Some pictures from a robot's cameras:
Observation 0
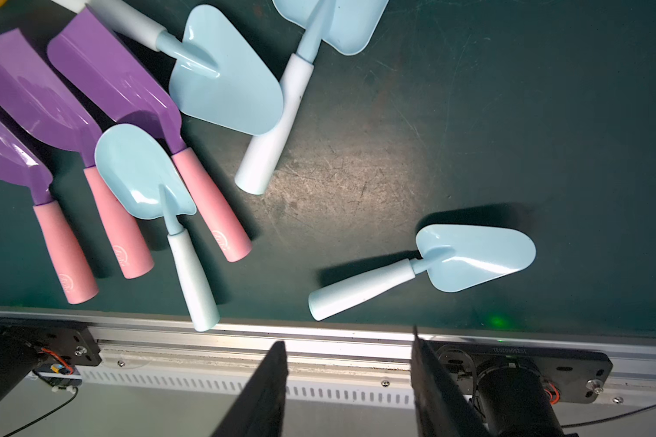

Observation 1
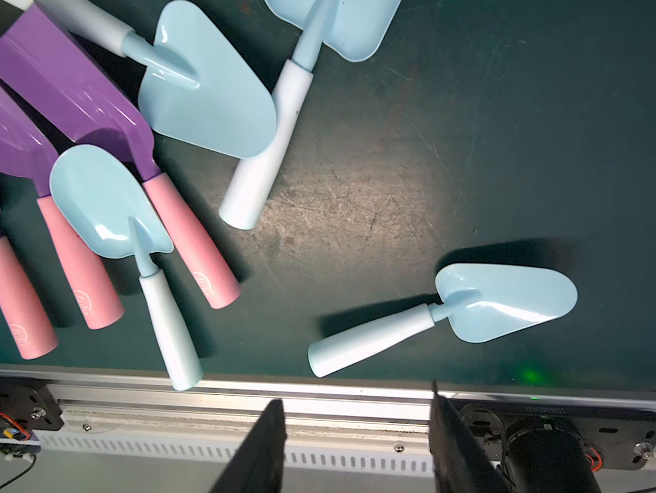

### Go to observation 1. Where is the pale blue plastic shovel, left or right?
right

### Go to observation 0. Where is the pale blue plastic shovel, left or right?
left

